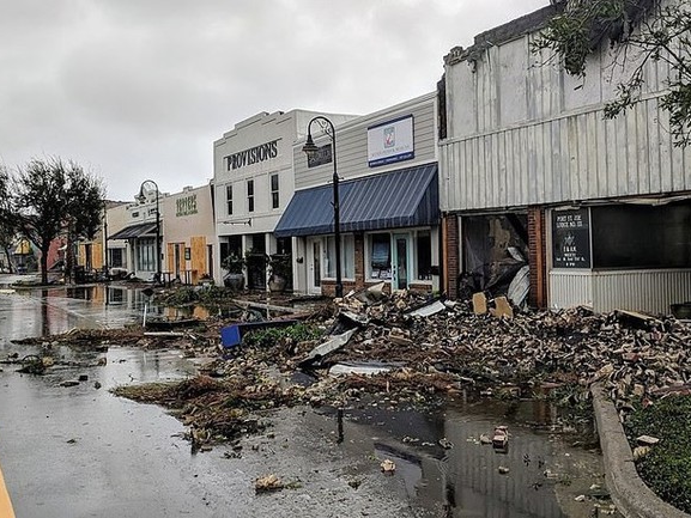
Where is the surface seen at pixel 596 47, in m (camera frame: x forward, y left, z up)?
(15.22, -5.41, 4.56)

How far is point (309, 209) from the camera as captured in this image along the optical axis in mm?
27763

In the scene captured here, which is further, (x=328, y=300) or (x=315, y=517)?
(x=328, y=300)

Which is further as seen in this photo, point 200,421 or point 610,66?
point 610,66

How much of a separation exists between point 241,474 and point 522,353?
7244mm

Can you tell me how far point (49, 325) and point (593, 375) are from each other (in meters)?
16.5

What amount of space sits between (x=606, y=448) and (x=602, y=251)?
34.1 ft

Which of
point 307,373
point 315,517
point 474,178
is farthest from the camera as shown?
point 474,178

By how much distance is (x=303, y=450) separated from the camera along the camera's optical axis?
22.8 feet

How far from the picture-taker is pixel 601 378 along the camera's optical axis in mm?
9410

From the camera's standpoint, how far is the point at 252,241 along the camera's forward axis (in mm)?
35682

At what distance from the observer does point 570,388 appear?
942 cm

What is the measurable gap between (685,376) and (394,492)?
530 cm

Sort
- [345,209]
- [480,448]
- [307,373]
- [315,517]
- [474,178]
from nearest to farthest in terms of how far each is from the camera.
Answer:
[315,517], [480,448], [307,373], [474,178], [345,209]

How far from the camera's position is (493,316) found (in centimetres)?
1629

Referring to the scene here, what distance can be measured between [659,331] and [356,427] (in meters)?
6.98

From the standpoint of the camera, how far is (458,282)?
779 inches

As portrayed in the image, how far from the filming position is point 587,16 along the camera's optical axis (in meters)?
7.66

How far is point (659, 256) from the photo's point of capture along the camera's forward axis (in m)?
16.0

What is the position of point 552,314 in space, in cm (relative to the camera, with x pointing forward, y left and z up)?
(1552, -454, -121)

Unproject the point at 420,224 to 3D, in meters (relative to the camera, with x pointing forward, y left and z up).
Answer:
(20.67, -2.20, 1.01)

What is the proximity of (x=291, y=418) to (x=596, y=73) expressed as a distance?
1100cm

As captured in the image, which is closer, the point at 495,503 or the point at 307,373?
the point at 495,503
